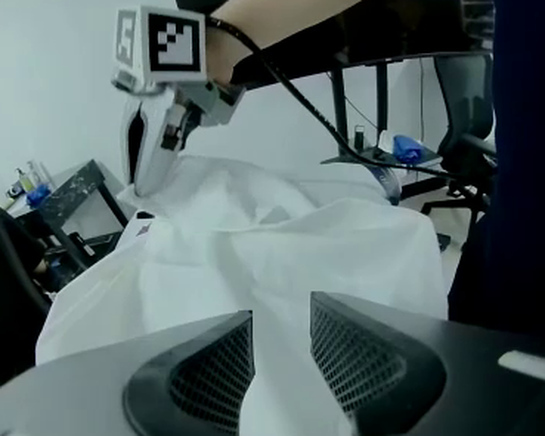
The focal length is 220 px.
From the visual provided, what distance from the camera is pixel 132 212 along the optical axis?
1361mm

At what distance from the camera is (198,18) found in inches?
5.96

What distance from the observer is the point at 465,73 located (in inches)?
31.79

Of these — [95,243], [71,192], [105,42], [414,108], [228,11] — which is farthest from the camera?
[95,243]

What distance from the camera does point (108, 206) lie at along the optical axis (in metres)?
1.262

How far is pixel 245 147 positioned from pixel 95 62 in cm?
91.1

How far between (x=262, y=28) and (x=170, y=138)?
0.524 feet

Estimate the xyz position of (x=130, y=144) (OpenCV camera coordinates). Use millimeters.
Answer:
(-161, -80, 220)

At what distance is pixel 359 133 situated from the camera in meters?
0.787

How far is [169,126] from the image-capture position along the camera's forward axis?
20.1cm

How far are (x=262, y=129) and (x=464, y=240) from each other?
1.351 meters

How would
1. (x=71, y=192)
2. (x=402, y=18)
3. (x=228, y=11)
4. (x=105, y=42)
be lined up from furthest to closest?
(x=71, y=192)
(x=105, y=42)
(x=402, y=18)
(x=228, y=11)

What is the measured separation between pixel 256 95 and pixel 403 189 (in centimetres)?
119.9

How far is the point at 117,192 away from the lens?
1.265 m

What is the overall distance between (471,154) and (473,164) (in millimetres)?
57

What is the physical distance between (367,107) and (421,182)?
31.73 inches

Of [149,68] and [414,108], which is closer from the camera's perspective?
[149,68]

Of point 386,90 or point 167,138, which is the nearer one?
point 167,138

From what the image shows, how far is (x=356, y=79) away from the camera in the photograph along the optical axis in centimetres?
92.1

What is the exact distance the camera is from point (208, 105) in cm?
21.4

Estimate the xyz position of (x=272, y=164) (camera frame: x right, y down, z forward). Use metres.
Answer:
(-0.001, -0.301, 1.234)

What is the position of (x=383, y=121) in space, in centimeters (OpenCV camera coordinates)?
(49.3, -41.9, 86.6)
